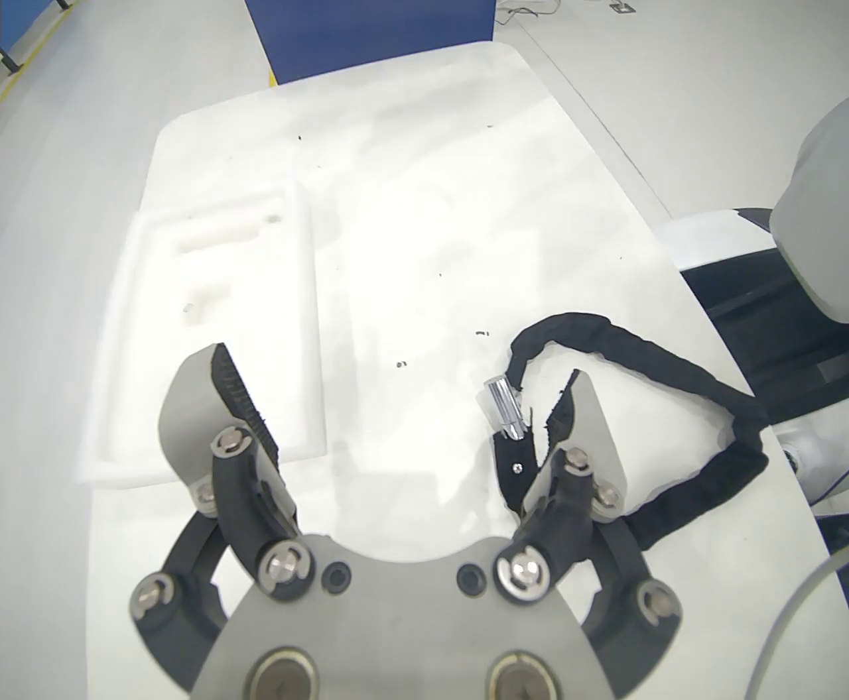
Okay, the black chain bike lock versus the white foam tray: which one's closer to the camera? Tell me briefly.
The black chain bike lock, it seems.
